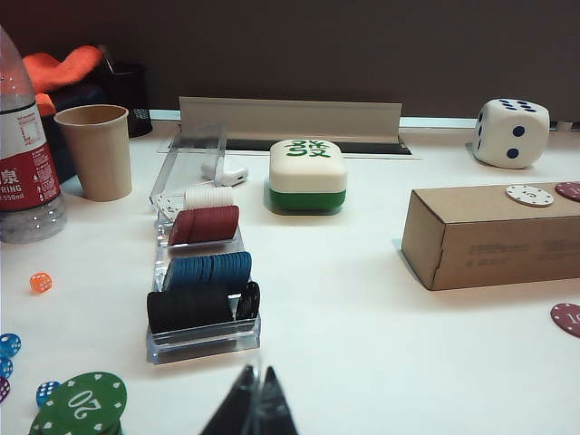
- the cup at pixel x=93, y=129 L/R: Left
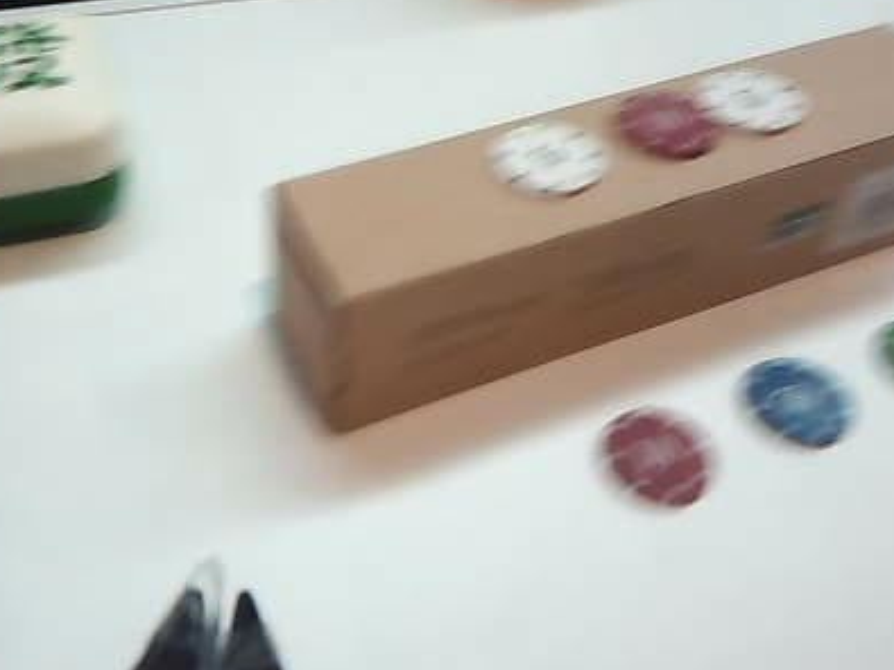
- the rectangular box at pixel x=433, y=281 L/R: Right
